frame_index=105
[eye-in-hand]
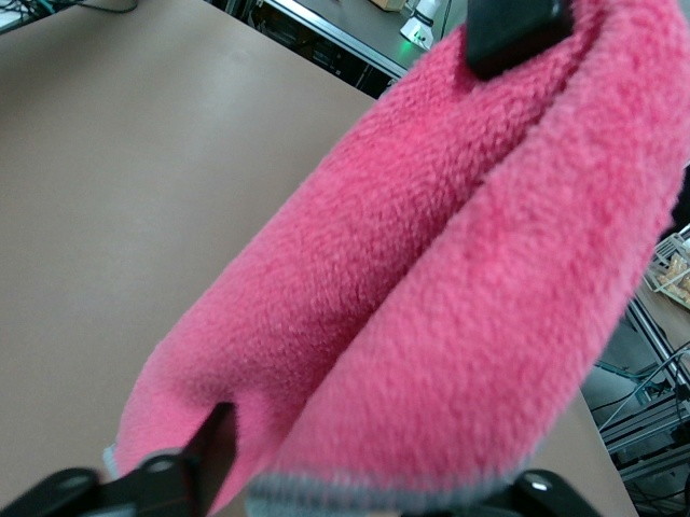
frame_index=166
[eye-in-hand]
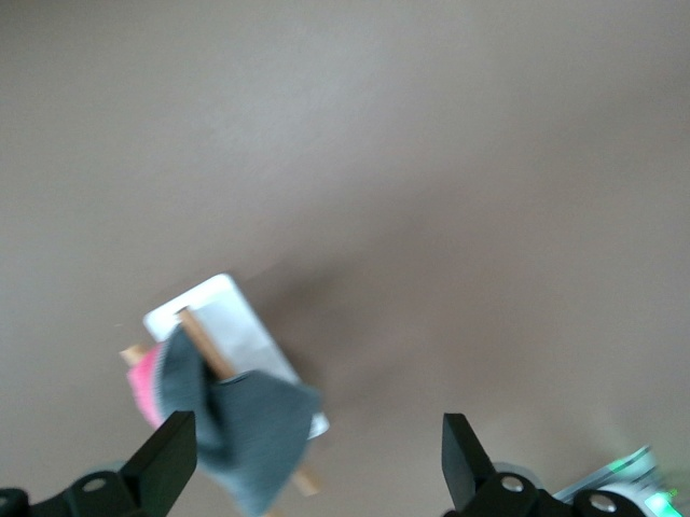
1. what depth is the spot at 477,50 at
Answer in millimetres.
~456mm
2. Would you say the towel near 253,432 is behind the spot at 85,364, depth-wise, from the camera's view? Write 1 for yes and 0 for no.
0
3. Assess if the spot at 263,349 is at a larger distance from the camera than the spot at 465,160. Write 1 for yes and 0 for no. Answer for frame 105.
1
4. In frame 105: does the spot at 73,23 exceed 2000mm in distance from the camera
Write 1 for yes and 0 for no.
0
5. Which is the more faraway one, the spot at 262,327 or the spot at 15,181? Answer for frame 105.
The spot at 15,181
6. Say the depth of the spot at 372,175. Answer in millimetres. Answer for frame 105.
~108mm
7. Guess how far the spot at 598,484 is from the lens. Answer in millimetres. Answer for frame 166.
~612mm
